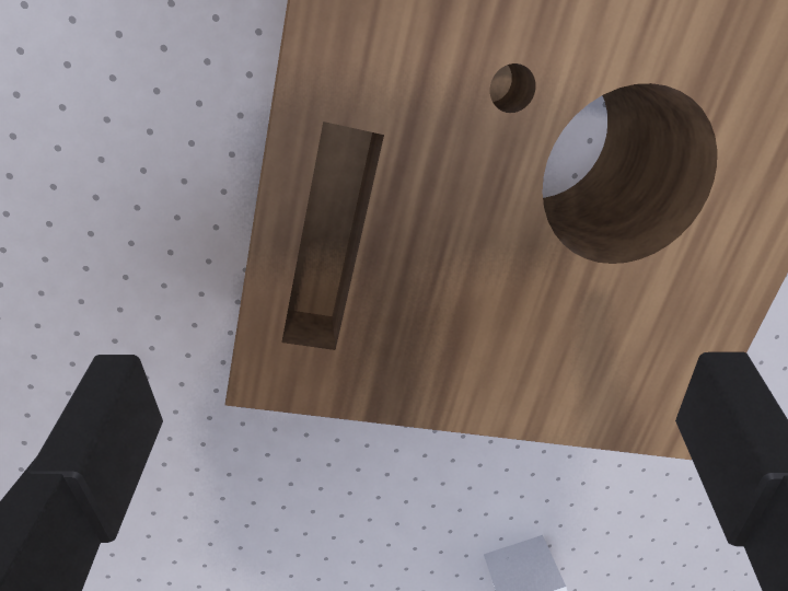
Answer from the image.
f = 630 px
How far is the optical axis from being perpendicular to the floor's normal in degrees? 64°
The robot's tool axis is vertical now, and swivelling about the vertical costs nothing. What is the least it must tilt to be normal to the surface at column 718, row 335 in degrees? 0°
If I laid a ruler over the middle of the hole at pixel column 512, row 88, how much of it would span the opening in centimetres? 1.0 cm
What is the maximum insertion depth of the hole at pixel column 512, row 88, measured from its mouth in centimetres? 1.7 cm
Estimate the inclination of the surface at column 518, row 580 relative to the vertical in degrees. 0°
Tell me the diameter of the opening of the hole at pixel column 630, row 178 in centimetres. 4.2 cm
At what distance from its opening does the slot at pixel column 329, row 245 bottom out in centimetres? 1.9 cm
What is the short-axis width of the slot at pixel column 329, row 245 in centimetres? 1.3 cm
